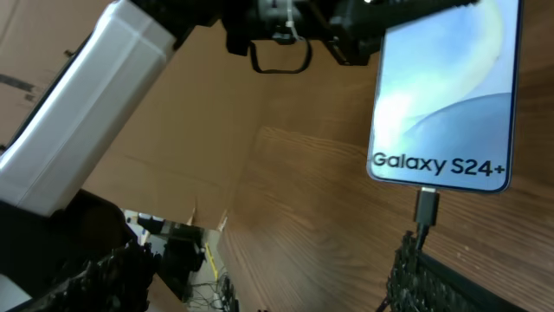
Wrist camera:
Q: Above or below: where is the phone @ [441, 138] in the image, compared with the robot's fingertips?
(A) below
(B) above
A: (B)
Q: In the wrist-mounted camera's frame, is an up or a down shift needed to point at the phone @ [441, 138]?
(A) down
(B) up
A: (B)
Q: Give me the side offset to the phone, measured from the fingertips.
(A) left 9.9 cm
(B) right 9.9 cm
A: (B)
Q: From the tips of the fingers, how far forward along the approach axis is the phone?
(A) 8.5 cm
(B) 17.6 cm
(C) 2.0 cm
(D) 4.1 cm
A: (A)
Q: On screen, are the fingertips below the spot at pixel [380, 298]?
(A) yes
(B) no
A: (B)
